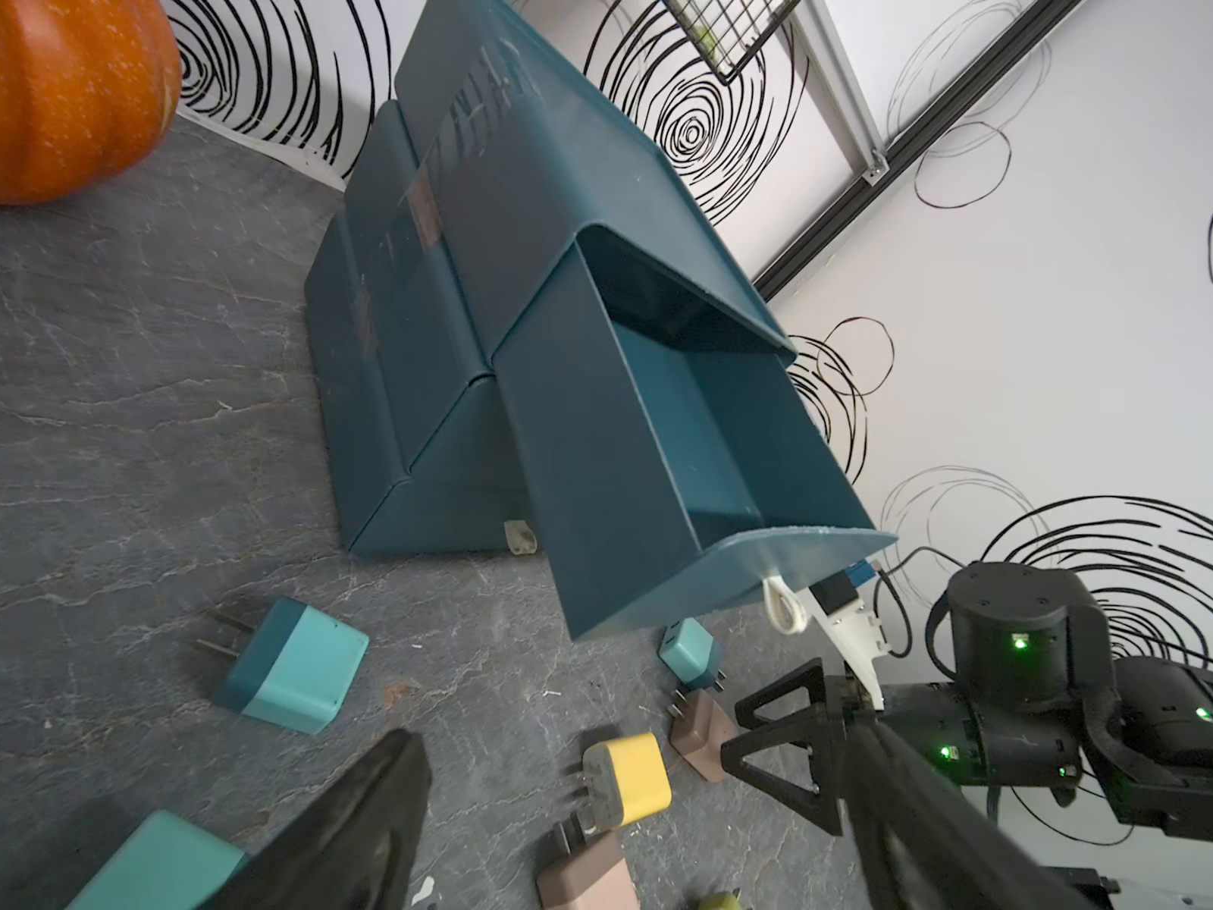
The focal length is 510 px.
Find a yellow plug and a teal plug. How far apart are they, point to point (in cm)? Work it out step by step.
Yellow plug: at (626, 779), depth ≈ 29.9 cm
Teal plug: at (293, 674), depth ≈ 21.4 cm
Difference across the image ≈ 16.6 cm
Depth difference = 29.9 − 21.4 = 8.5 cm
Straight-line distance = √(difference across the image² + depth difference²) = √(16.6² + 8.5²) = 18.6 cm
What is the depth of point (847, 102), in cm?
67.2
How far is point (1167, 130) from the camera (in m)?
0.604
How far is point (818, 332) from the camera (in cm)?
85.3
